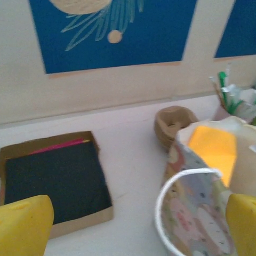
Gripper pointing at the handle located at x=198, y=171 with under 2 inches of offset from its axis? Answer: no
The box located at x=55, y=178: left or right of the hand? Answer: left
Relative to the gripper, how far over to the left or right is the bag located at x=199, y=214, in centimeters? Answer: right: 7.2
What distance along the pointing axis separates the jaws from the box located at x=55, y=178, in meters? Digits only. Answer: 0.297
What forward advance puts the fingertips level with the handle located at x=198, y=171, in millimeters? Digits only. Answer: 96
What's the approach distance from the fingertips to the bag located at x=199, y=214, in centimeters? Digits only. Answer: 10.7
